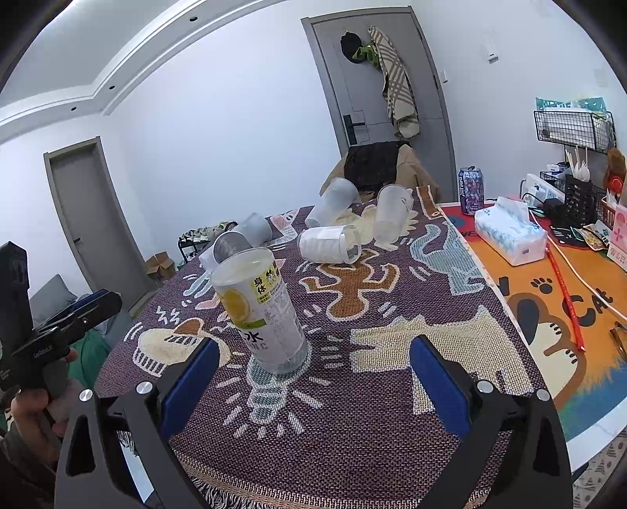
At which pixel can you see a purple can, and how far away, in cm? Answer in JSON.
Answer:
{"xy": [471, 191], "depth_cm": 45.0}

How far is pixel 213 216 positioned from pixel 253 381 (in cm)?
213.5

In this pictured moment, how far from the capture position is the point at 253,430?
19.1 cm

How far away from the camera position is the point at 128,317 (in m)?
1.304

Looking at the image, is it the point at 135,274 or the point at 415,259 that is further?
the point at 135,274

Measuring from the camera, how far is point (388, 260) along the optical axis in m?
0.401

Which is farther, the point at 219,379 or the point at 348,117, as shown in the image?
the point at 348,117

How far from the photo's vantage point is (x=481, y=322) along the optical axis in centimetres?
22.3

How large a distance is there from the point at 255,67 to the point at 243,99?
303 millimetres

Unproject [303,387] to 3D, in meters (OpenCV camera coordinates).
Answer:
(-0.010, 0.124, 0.229)

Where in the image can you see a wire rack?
(576, 129)

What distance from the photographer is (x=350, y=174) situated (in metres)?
1.090

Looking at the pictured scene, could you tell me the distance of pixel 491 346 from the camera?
190 mm

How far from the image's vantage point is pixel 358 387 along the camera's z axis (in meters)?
0.212

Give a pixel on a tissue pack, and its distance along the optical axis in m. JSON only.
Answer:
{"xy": [510, 235], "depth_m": 0.284}

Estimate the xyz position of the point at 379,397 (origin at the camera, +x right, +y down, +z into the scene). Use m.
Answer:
(0.062, 0.121, 0.196)

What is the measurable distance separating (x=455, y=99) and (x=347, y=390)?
5.915 feet

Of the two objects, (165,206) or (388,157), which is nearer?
(388,157)

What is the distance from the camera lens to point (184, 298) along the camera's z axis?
46.7 cm

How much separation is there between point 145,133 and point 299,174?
1691mm
